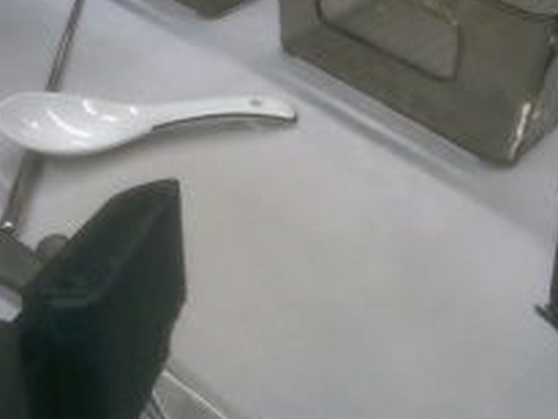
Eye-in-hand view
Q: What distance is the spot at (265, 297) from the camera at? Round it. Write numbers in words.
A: Twenty-two centimetres
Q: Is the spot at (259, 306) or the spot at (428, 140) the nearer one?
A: The spot at (259, 306)
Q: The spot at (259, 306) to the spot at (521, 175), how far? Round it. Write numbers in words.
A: Thirteen centimetres
